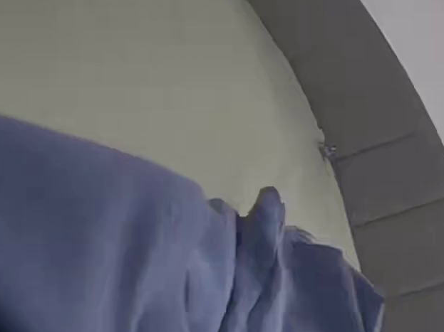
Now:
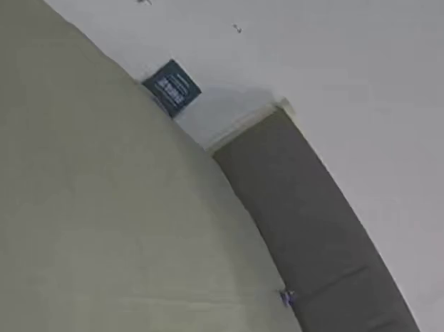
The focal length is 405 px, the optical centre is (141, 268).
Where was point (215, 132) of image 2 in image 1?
out of view
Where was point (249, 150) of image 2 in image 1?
out of view
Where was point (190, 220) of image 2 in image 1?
[227, 25]
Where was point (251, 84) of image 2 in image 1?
out of view
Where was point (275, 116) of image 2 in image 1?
out of view
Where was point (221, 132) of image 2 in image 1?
out of view
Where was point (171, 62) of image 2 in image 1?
out of view
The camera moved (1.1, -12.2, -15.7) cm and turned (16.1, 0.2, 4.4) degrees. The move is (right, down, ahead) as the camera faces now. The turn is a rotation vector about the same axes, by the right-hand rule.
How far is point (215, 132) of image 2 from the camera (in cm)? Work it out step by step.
In image 1: out of view, so can't triangulate
Estimated depth ≈ 142.4 cm
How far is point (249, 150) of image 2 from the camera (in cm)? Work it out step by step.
In image 1: out of view, so can't triangulate
Estimated depth ≈ 128.4 cm
